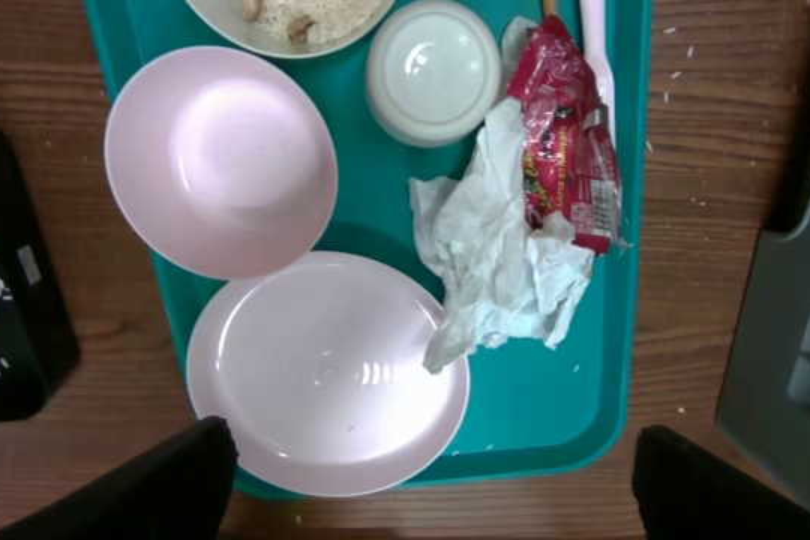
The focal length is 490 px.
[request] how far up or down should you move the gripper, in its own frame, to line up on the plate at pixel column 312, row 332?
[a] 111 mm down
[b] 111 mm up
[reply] [a]
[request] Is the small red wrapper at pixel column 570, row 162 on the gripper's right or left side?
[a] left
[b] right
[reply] [b]
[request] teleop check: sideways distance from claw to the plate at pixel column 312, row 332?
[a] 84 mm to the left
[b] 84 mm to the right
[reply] [a]
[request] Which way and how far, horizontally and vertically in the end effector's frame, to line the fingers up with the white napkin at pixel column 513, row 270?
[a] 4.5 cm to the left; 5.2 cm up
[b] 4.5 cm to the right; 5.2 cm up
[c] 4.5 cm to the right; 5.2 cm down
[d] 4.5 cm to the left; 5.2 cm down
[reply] [c]
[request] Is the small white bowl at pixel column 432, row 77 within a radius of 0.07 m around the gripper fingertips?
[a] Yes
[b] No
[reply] [b]
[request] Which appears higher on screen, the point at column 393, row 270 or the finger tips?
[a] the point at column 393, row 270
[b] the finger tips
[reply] [a]
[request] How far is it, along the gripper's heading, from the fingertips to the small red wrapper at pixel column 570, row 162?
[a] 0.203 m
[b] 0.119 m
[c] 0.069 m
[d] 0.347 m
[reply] [a]
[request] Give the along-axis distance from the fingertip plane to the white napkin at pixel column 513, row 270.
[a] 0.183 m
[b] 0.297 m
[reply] [a]
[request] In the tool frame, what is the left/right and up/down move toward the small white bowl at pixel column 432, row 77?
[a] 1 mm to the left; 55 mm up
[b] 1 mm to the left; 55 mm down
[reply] [a]
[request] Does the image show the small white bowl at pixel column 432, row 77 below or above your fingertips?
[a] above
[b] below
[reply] [a]
